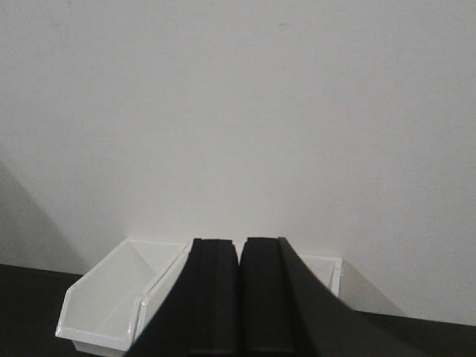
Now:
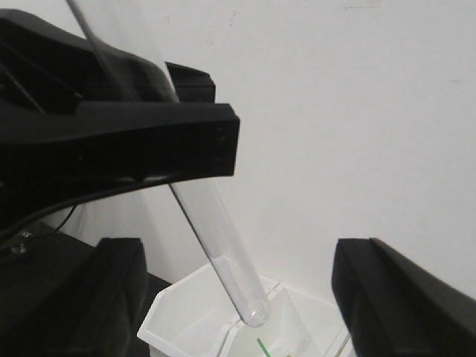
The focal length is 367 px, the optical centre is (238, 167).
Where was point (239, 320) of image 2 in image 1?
[151, 289]
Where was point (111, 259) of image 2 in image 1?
on the gripper
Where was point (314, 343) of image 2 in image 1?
hidden
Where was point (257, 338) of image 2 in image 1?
hidden
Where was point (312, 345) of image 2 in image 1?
hidden
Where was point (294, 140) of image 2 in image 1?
[165, 108]
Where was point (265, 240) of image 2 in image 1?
[165, 209]
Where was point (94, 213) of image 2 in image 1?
out of view
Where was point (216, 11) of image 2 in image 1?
out of view
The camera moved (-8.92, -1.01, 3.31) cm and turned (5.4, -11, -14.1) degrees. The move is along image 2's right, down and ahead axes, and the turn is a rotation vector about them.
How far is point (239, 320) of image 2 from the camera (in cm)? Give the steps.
Same point in image 1: (151, 289)
Lens distortion: small
Corrected for the turn = (151, 289) rotated by (-5.4, 11, 14.1) degrees = (190, 307)
Disparity in x = 190 − 239 = -49 px
Pixels from centre = 190 − 238 = -48 px
Depth = (focal length × move right − pixels from centre × move ahead) ÷ disparity = (367 × (-8.92) − (-48) × 3.31) ÷ (-49) = (-3273.64 − (-158.88)) ÷ (-49) = -3114.76 ÷ (-49) = 63.6 cm
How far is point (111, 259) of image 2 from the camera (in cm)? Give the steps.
Same point in image 1: it moves with the camera, so can't triangulate
Estimated depth ≈ 10.0 cm
